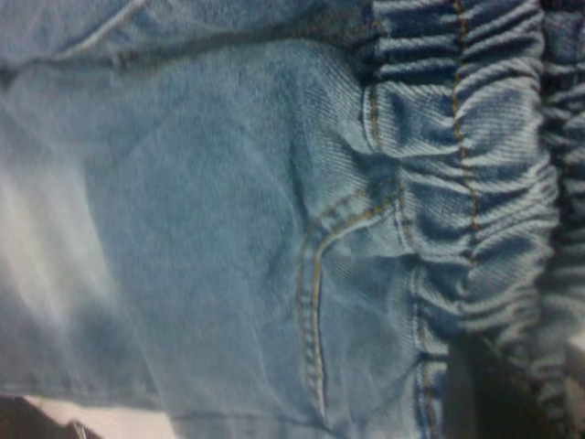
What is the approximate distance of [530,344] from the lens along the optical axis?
0.415 ft

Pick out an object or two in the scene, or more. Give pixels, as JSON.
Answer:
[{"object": "ruched waistband", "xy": [475, 183]}]

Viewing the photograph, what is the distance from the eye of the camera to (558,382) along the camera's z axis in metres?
0.113

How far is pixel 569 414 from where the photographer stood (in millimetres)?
109

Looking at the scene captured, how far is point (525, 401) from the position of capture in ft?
0.318

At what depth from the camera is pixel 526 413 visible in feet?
0.302

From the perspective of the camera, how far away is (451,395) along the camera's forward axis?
12.0 cm
